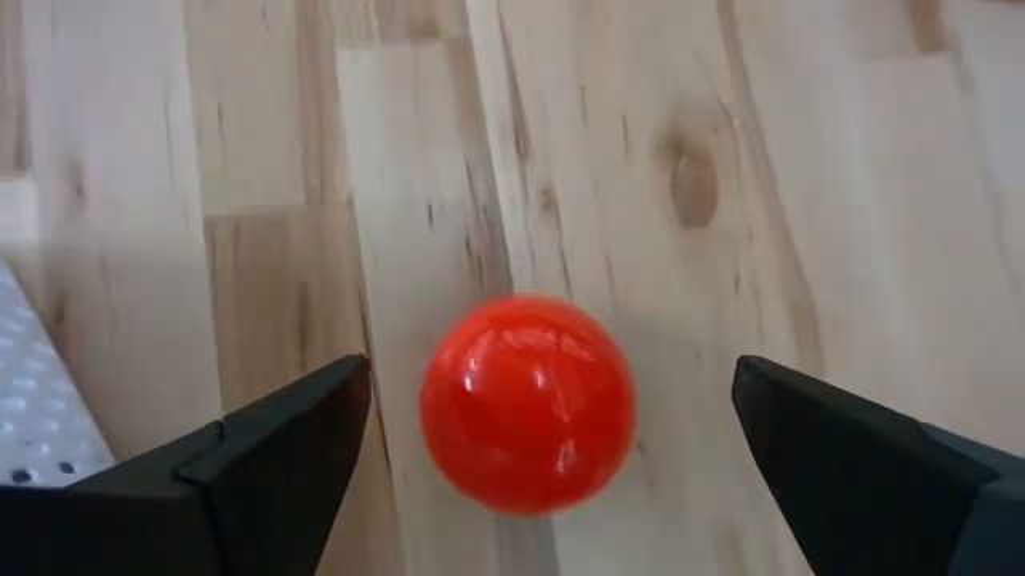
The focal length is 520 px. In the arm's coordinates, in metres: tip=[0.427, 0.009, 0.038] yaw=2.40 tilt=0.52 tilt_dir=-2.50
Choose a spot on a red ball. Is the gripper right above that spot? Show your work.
Red ball: pixel (529, 389)
Where the gripper would land: (555, 382)
Error right in the picture ≈ -0.006 m
Error up in the picture ≈ -0.001 m
Picture right, in the arm's axes = (cos(yaw), sin(yaw)) = (cos(2.40), sin(2.40)) = (-0.737, 0.675)
Picture up, in the arm's axes = (-sin(yaw), cos(yaw)) = (-0.675, -0.737)
Move = error right * picture right + error up * picture up = -0.006 * (-0.737, 0.675) + (-0.001) * (-0.675, -0.737) = (0.005, -0.003) m
Goal = tip + move = (0.427, 0.009) + (0.005, -0.003) = (0.432, 0.006) m
Distance to move = sqrt(0.005^2 + (-0.003)^2) = 0.006 m
Lined up (within 0.02 m)? 0.006 < 0.02, so yes
